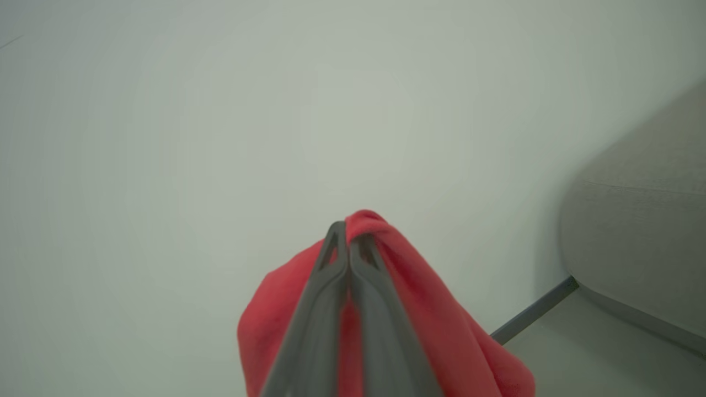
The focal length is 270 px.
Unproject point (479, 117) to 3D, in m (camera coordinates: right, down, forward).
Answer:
(0.218, -0.125, 0.458)

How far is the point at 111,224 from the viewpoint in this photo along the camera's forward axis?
0.34m

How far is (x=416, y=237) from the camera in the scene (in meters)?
0.47

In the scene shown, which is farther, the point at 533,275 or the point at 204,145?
the point at 533,275

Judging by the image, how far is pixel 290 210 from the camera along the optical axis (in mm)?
401

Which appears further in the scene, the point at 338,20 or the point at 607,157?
the point at 607,157

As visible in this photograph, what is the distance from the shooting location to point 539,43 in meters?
0.46

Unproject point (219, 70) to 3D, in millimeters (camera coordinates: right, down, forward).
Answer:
(-170, -155, 344)

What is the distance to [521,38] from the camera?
45.2 cm

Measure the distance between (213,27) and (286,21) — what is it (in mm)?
92

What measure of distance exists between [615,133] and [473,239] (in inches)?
15.92

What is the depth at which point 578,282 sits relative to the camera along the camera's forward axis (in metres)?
0.56

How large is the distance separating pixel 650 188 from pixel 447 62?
351mm

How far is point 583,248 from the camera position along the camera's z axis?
49.2 centimetres

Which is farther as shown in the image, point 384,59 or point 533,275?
point 533,275

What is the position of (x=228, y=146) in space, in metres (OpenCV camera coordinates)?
(-0.166, -0.060, 0.363)

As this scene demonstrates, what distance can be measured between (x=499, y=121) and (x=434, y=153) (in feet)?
0.45

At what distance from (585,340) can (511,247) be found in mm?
239

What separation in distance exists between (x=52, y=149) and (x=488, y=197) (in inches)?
25.32

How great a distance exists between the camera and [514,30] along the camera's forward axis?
446mm

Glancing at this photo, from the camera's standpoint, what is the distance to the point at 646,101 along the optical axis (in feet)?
1.86

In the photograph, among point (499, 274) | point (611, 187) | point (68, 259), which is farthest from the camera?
point (499, 274)

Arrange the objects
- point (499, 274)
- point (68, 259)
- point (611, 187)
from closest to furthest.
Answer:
1. point (68, 259)
2. point (611, 187)
3. point (499, 274)
